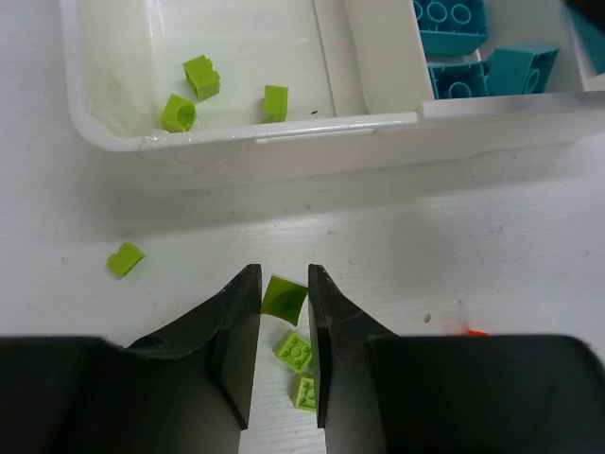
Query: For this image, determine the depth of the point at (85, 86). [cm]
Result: The camera is 11.3 centimeters from the point at (85, 86).
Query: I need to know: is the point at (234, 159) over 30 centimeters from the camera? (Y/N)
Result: N.
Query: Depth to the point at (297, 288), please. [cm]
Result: Estimated at 14.1 centimeters.
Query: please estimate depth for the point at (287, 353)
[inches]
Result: 7.6 inches, roughly.
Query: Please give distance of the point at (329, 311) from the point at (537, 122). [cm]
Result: I get 13.7 centimeters.
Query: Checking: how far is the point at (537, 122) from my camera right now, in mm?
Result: I'd estimate 163 millimeters.
